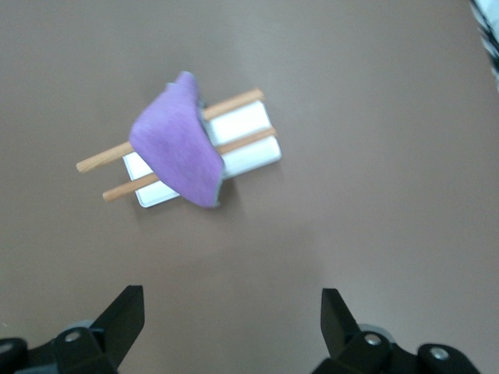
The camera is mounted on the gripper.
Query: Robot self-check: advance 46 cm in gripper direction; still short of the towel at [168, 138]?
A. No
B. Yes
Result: A. No
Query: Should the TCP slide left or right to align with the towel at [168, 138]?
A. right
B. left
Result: B. left
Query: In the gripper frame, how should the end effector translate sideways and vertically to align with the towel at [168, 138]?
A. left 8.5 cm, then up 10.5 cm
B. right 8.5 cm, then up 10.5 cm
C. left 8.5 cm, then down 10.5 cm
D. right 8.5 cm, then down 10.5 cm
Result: A. left 8.5 cm, then up 10.5 cm
